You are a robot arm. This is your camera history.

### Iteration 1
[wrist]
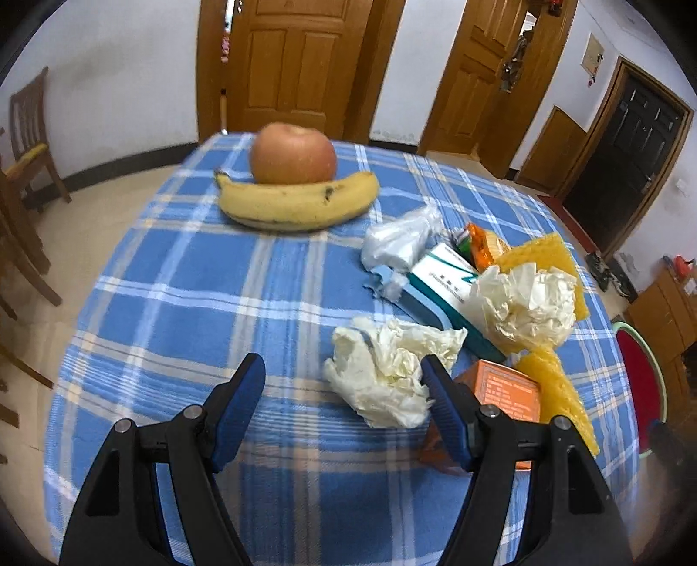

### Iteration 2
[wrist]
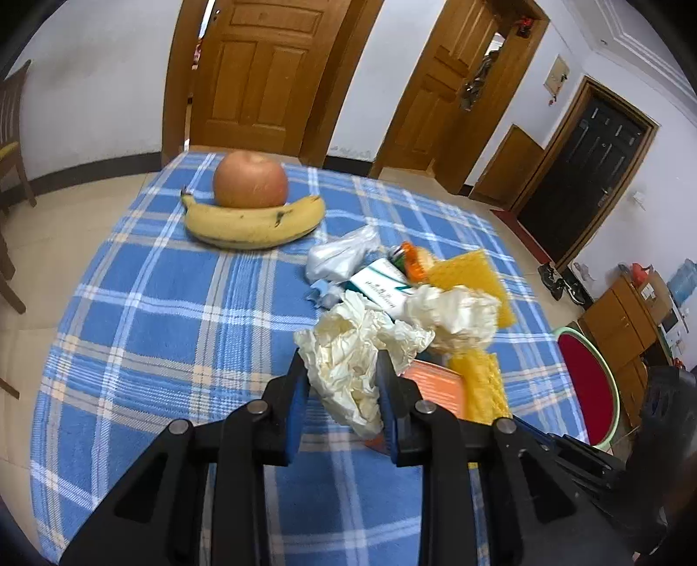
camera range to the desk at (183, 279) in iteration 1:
158 mm
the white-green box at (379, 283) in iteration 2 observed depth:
218 mm
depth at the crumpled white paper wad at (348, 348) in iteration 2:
99 mm
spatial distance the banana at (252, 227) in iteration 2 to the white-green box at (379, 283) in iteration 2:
113 mm
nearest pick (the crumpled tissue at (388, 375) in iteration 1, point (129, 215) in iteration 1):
The crumpled tissue at (388, 375) in iteration 1
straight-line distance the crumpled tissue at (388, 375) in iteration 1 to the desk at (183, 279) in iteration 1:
144 mm
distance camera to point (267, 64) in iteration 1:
1138 mm
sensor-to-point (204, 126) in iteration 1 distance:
1097 mm
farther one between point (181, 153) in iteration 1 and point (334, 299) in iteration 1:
Point (181, 153) in iteration 1
